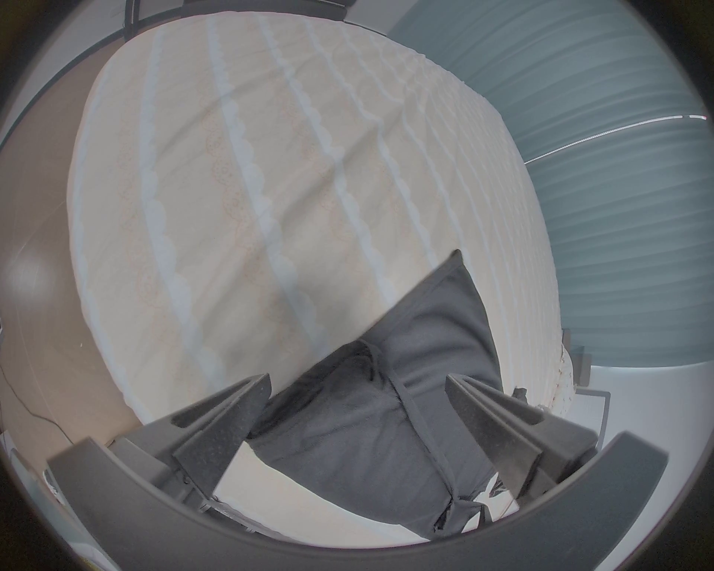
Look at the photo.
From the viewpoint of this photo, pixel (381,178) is 19 cm away.
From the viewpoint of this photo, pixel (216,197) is 11 cm away.
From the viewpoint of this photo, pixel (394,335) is 17 cm away.
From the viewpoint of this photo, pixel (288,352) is 13 cm away.
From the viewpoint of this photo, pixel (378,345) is 16 cm away.
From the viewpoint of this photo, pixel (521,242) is 42 cm away.
